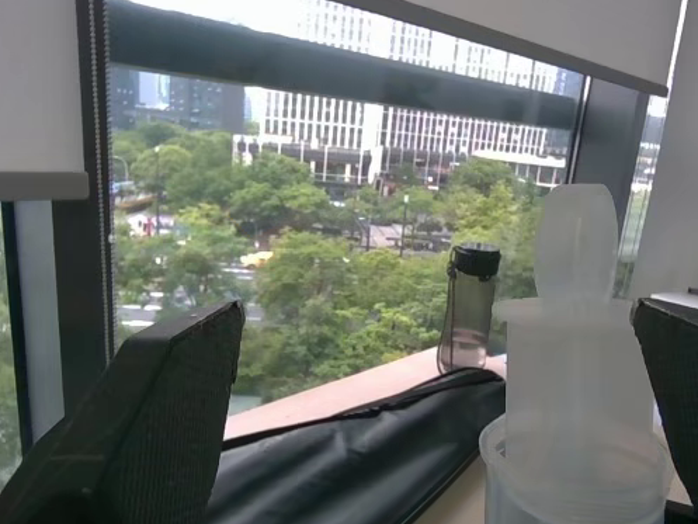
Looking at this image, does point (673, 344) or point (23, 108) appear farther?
point (23, 108)

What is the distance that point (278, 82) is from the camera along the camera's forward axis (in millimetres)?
864

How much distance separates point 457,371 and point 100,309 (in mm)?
385

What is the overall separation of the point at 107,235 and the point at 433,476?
1.315ft

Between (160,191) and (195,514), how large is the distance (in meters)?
0.780

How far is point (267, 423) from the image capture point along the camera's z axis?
495 millimetres

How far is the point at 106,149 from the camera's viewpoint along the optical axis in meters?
0.562

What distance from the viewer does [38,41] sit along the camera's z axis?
49.6 cm

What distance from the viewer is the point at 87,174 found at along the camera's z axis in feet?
1.782

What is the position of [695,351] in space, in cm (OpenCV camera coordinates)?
(5.1, 1.3, 7.9)

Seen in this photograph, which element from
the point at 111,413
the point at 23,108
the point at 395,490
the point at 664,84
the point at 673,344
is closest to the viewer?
the point at 111,413

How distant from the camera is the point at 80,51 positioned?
0.520 metres

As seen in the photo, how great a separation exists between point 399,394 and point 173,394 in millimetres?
490

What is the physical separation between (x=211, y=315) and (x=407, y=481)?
0.363 m

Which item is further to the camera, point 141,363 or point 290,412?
point 290,412

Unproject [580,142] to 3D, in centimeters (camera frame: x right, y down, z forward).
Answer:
(53.6, -27.6, 128.6)

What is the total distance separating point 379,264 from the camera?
1047mm

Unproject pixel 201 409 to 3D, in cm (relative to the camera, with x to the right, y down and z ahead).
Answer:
(-2.1, 2.1, 8.1)

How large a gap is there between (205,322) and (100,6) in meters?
0.530

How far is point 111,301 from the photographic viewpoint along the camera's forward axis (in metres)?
0.627

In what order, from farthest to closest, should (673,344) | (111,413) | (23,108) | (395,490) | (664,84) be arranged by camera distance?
(664,84) → (23,108) → (395,490) → (673,344) → (111,413)

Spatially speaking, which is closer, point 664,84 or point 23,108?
point 23,108

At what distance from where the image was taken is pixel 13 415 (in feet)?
2.215
